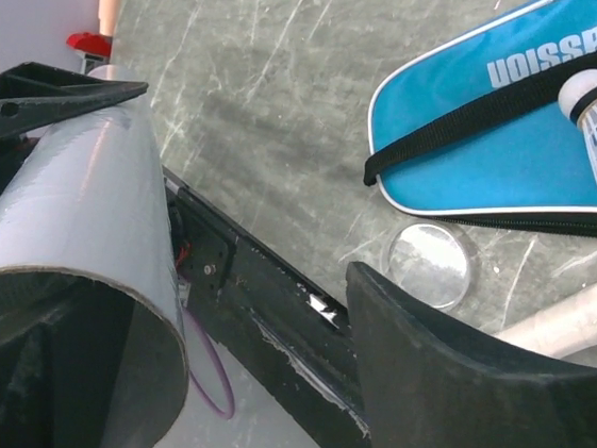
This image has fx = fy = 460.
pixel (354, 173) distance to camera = 367 millimetres
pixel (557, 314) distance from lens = 258 millimetres
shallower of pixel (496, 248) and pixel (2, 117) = pixel (2, 117)
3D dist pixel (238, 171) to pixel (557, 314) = 299 millimetres
